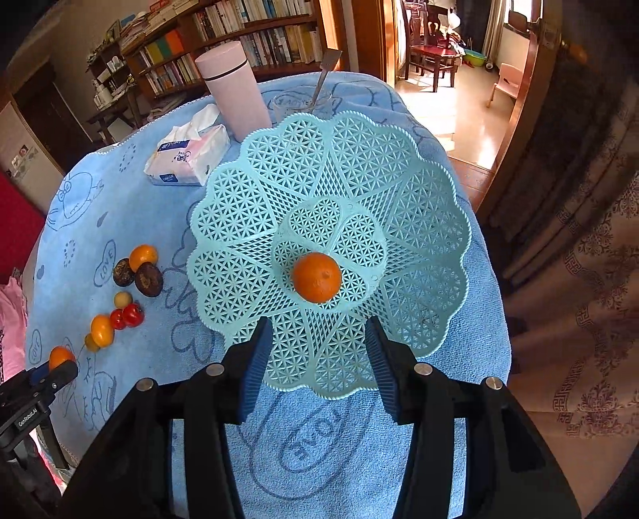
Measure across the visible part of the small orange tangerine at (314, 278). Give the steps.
Physical span ≈ 3.7 cm
Opposite edges: (299, 295), (333, 258)
Apparent span = sqrt((333 - 299)^2 + (295 - 258)^2) = 50 px
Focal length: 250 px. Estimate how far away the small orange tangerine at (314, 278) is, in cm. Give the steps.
Distance = focal length * physical span / apparent span = 250 * 3.7 / 50 = 18.5 cm
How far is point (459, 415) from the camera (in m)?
0.062
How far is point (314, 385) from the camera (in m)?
0.144
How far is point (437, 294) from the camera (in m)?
0.152
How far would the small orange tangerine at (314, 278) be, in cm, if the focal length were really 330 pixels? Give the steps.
Distance = focal length * physical span / apparent span = 330 * 3.7 / 50 = 24.4 cm
